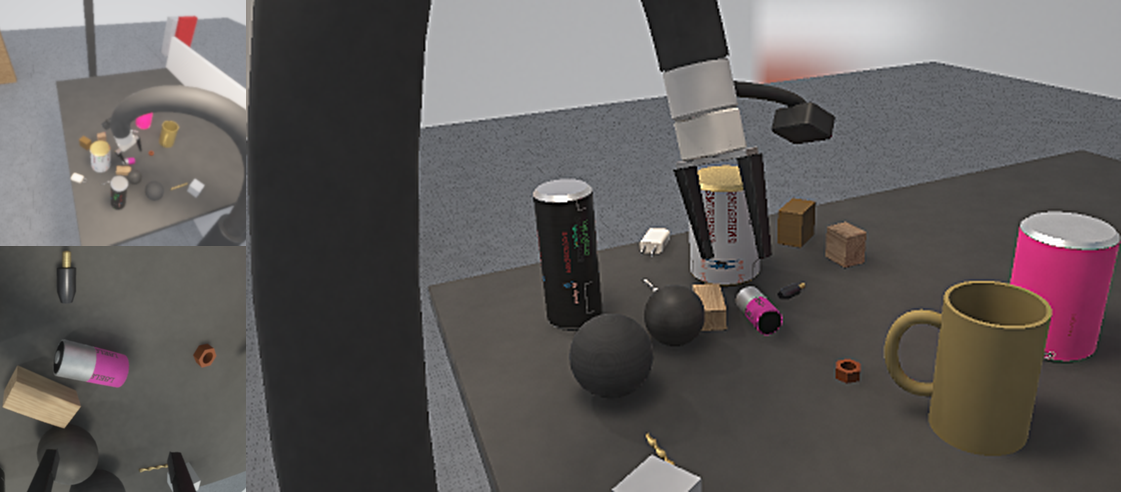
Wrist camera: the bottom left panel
Operator: Compared with the jaws, is the ball near (71, 453) on the left or the right?
Robot: left
Operator: to point at the block near (40, 398) how must the gripper move in left right and up down
Robot: left 5 cm, up 1 cm
Operator: Figure out whether the nut lies left or right of the hand.
Robot: right
Operator: What translation, sideways and vertical only, points the jaws at the drill bit?
Robot: right 5 cm, down 16 cm
Operator: What's the sideways correction so the jaws line up with the plug?
Robot: left 3 cm
Operator: For a straight-on approach to the battery, what lateral and vertical repositioning does the gripper need first?
Robot: left 2 cm, up 4 cm
Operator: How far ahead of the fingertips, in the direction they point, is the plug?
Robot: 5 cm
